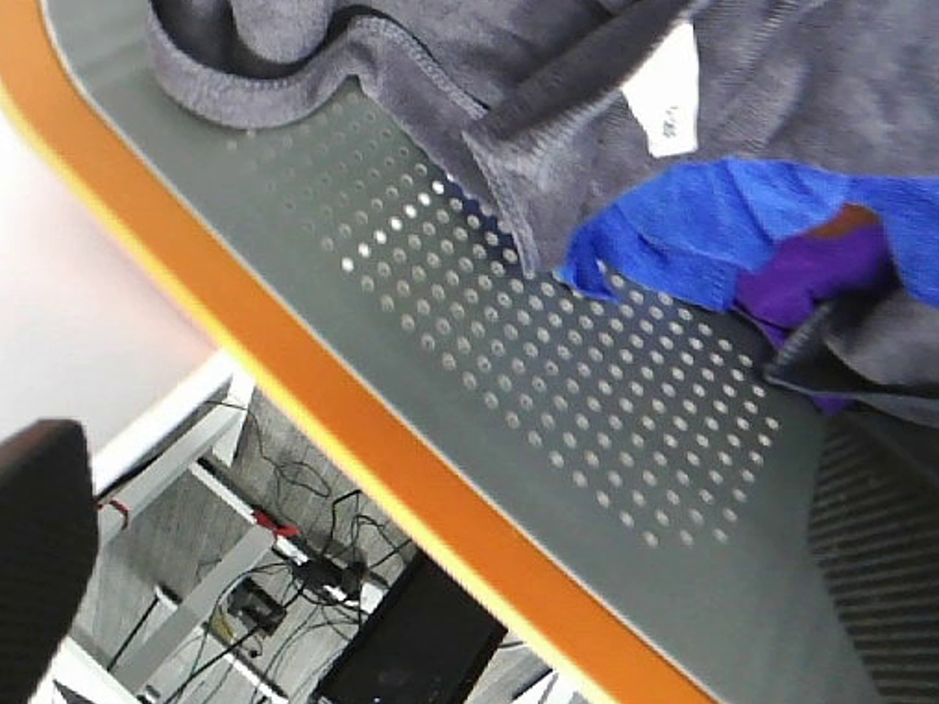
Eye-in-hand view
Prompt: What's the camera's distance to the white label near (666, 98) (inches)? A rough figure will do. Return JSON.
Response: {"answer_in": 10}

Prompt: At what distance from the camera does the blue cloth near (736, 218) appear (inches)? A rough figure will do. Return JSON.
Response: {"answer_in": 13}

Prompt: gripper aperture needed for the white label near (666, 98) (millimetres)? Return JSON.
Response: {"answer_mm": 21}

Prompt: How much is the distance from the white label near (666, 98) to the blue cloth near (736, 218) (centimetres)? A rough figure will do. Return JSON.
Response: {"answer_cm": 9}

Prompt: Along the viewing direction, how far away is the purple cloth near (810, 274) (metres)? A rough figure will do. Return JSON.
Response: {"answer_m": 0.36}

